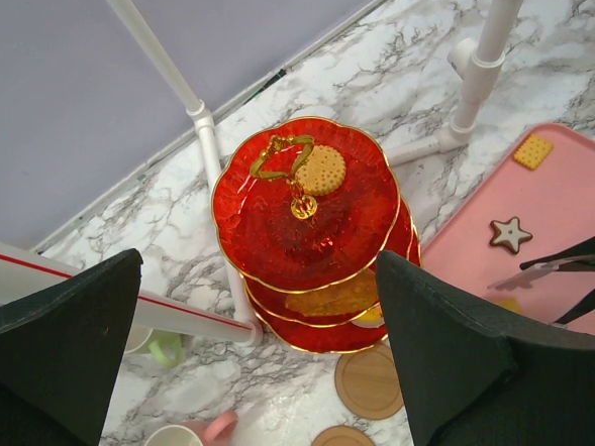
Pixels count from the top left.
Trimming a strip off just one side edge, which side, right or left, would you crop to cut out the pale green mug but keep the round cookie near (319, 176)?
left
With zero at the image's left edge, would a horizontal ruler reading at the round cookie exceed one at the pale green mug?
yes
